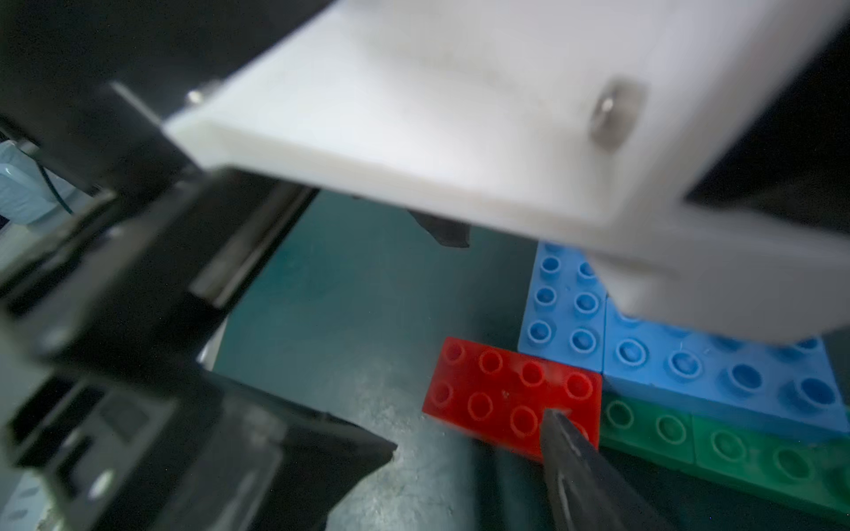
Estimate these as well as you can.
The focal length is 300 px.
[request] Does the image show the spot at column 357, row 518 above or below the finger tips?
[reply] Below
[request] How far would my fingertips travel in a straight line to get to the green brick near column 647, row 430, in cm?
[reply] 8.8 cm
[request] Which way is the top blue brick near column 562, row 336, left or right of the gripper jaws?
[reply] Right
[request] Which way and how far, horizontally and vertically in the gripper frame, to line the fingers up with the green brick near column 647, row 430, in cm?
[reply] Right: 8.3 cm and down: 2.1 cm
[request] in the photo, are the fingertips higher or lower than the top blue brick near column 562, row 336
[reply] Lower
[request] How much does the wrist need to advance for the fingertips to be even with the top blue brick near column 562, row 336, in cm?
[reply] 4.5 cm
